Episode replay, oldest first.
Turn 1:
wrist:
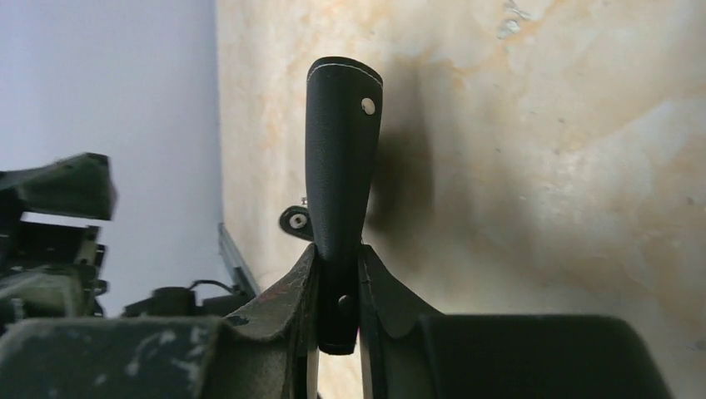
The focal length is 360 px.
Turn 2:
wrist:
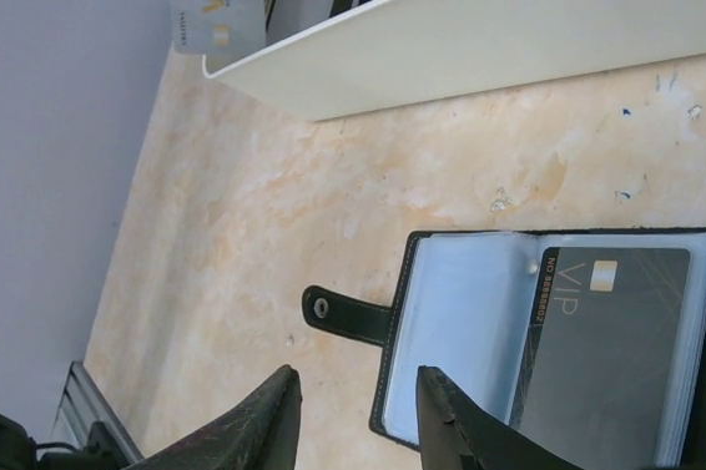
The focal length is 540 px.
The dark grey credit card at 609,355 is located 9.0 centimeters from the end effector's fingertips.
